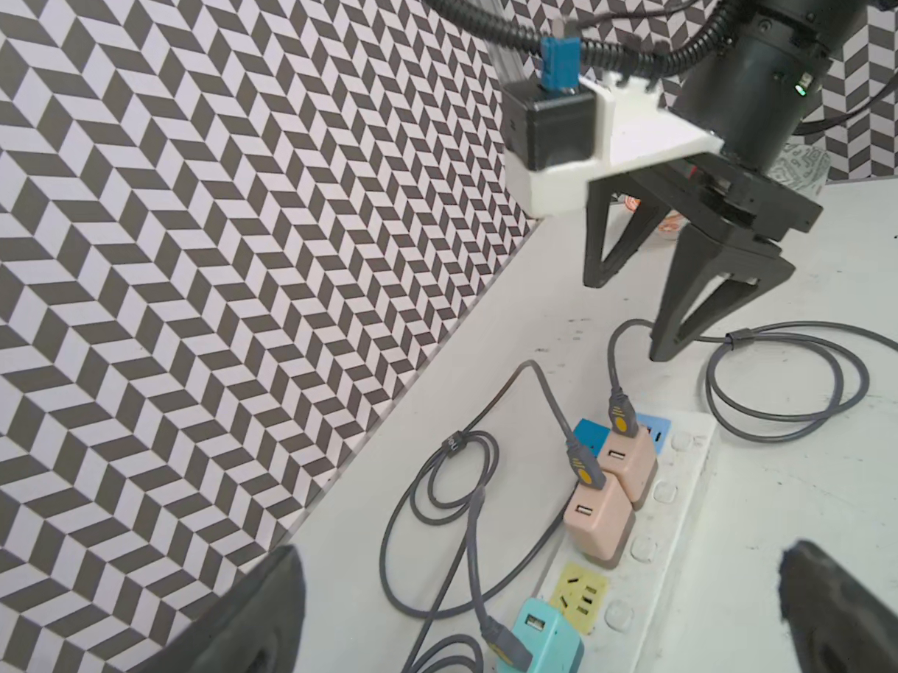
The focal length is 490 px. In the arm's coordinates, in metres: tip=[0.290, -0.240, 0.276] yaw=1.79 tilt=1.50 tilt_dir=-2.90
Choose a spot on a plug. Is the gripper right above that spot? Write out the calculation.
Plug: at (601, 508)
Going straight down, the gripper lands: below the image
Offset right in the image ≈ -0.030 m
Offset up in the image ≈ 0.149 m
Image right, in the arm's axes = (cos(yaw), sin(yaw)) = (cos(1.79), sin(1.79)) = (-0.217, 0.976)
Image up, in the arm's axes = (-sin(yaw), cos(yaw)) = (-0.976, -0.217)
Move = offset right · image right + offset up · image up = -0.030 · (-0.217, 0.976) + 0.149 · (-0.976, -0.217) = (-0.139, -0.062) m
Goal = tip + move = (0.290, -0.240) + (-0.139, -0.062) = (0.151, -0.302) m
Length of the move = √((-0.139)² + (-0.062)²) = 0.152 m
Lined up (within 0.02 m)? 0.152 ≥ 0.02, so no
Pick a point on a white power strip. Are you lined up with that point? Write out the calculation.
White power strip: at (625, 618)
Going straight down, the gripper lands: below the image
Offset right in the image ≈ -0.036 m
Offset up in the image ≈ 0.105 m
Image right, in the arm's axes = (cos(yaw), sin(yaw)) = (cos(1.79), sin(1.79)) = (-0.217, 0.976)
Image up, in the arm's axes = (-sin(yaw), cos(yaw)) = (-0.976, -0.217)
Move = offset right · image right + offset up · image up = -0.036 · (-0.217, 0.976) + 0.105 · (-0.976, -0.217) = (-0.095, -0.058) m
Goal = tip + move = (0.290, -0.240) + (-0.095, -0.058) = (0.195, -0.298) m
Length of the move = √((-0.095)² + (-0.058)²) = 0.111 m
Lined up (within 0.02 m)? 0.111 ≥ 0.02, so no
